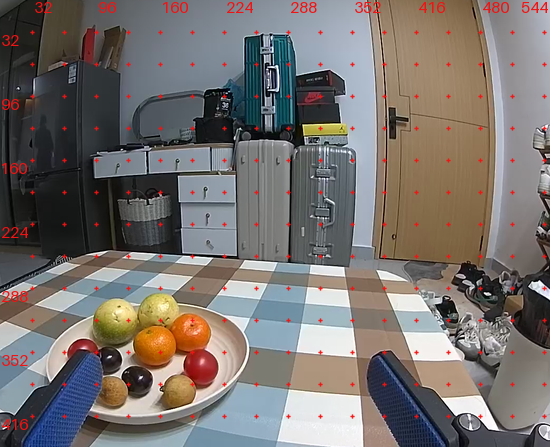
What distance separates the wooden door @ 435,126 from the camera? Roughly 8.3 feet.
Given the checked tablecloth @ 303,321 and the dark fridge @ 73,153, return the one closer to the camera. The checked tablecloth.
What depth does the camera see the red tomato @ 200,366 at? Roughly 0.9 feet.
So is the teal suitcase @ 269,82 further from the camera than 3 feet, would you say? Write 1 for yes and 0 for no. 1
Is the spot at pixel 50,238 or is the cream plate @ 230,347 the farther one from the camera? The spot at pixel 50,238.
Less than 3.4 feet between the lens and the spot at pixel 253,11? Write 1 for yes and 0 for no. 0
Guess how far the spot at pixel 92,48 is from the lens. Roughly 9.0 feet.
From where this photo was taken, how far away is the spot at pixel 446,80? Roughly 8.0 feet.
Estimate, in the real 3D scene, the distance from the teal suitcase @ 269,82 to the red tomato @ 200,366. Roughly 6.5 feet.
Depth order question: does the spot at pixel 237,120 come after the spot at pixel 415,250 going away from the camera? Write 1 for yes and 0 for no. 0
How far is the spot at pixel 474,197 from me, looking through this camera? Roughly 8.5 feet.
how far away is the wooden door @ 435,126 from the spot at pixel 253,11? Roughly 6.3 feet.
